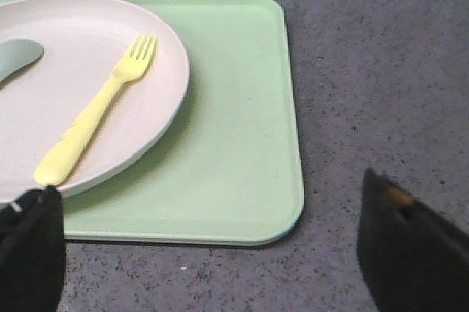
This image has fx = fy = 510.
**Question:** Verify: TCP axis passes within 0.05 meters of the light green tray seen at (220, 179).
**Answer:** nope

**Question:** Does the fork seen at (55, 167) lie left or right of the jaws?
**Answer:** left

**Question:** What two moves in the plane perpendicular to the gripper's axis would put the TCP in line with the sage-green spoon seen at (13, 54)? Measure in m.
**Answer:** left by 0.156 meters; down by 0.054 meters

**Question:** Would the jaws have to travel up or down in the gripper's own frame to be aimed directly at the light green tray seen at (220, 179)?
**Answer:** down

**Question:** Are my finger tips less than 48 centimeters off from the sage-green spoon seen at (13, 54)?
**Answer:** yep

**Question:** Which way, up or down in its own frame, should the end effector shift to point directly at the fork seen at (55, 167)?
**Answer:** down

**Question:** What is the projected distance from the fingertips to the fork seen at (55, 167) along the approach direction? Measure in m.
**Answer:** 0.199 meters

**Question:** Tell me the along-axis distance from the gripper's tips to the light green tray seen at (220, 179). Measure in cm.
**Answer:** 19.5 centimeters

